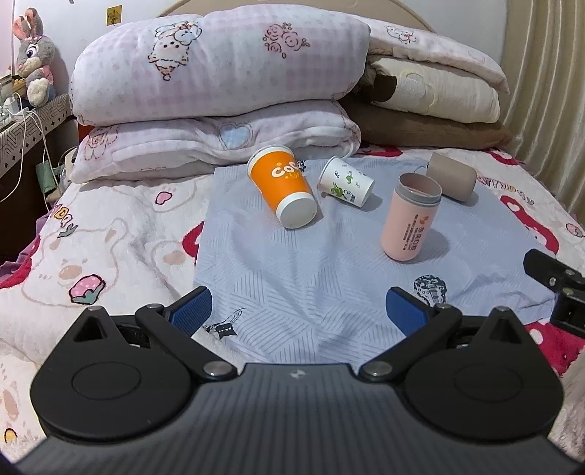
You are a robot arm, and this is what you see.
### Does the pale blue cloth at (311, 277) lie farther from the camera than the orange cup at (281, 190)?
No

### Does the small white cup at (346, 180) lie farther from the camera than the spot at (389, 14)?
No

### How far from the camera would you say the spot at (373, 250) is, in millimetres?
Around 375 mm.

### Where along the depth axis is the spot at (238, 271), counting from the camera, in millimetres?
The depth is 332 mm.

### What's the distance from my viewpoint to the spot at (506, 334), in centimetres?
Roughly 7.0 cm.

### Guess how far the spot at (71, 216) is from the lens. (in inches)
Somewhere near 15.5 in.

